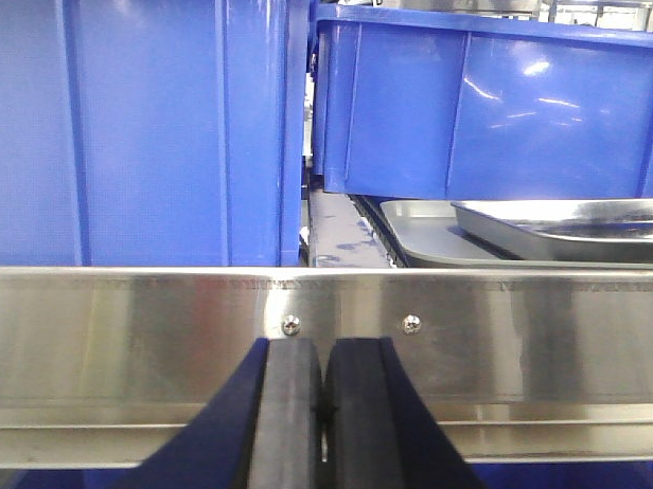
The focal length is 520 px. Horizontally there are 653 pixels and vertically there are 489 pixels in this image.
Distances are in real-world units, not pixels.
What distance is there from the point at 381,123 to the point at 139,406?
355mm

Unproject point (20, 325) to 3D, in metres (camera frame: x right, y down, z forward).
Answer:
(-0.141, 0.037, 0.241)

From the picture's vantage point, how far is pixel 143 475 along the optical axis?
7.0 cm

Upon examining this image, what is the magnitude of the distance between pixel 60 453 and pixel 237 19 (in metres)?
0.227

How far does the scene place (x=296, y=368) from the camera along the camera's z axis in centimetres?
10.2

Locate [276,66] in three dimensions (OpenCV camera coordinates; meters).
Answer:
(-0.025, -0.089, 0.256)

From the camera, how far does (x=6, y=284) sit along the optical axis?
235 mm

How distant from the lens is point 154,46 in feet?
0.809

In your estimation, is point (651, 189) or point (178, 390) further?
point (651, 189)

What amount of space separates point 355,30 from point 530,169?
8.75 inches

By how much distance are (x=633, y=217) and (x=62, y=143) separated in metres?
0.504

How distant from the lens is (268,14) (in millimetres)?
248

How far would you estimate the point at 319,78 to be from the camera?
509mm

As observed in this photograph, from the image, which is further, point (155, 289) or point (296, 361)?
point (155, 289)

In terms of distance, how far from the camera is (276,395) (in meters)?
0.096

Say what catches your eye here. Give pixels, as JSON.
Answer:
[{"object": "silver trays", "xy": [561, 227]}]

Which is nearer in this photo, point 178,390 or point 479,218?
point 178,390

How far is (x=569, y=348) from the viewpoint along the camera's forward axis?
25.8cm
